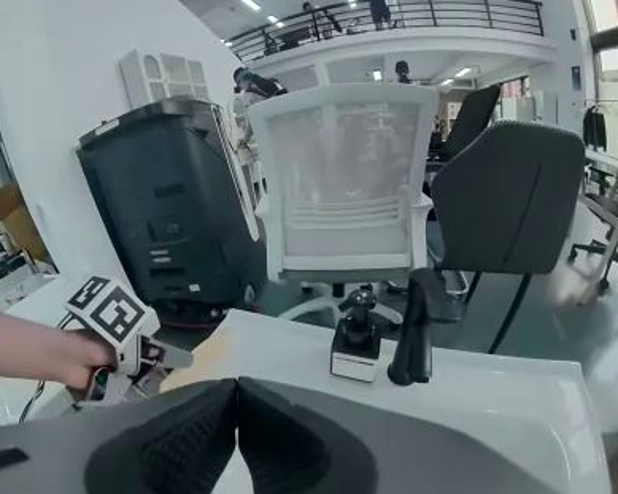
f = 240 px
sensor-to-pixel 121,289 distance:
0.220 m
camera-to-pixel 375,275 distance:
0.724 m
depth excess of pixel 27,194 over pixel 234,369:
0.156 m
camera range to pixel 281,243:
0.740 m
line length pixel 234,369 to pixel 391,99:
0.624 m
viewer distance to pixel 220,100:
2.635 m
depth to pixel 391,99:
0.492 m
